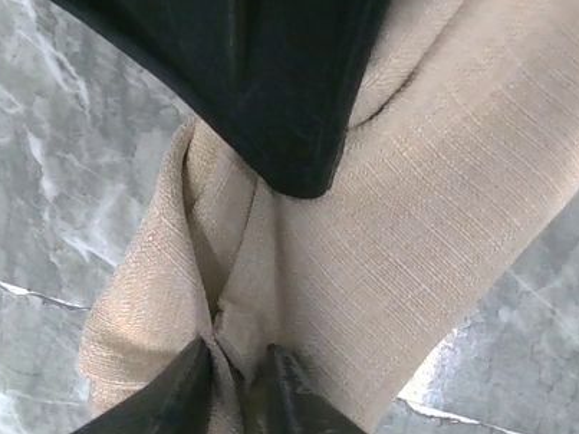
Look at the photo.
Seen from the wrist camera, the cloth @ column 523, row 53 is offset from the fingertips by 7 cm right.
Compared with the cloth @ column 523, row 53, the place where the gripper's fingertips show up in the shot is lower.
